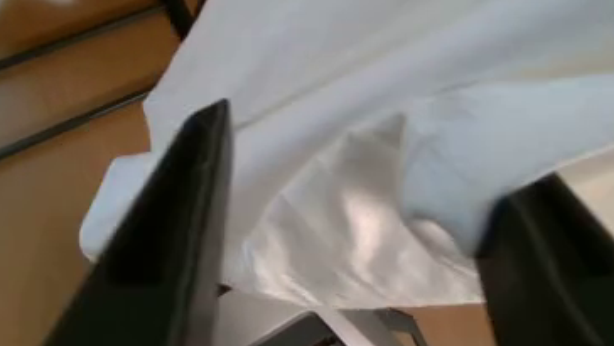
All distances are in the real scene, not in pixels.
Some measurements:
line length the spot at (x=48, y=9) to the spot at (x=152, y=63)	24.4 cm
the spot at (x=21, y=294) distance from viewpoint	106.0 cm
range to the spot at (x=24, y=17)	112.4 cm
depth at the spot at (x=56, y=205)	109.8 cm
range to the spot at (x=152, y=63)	121.2 cm
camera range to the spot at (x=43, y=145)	110.4 cm
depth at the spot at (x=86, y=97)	114.9 cm
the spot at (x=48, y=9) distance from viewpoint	114.5 cm
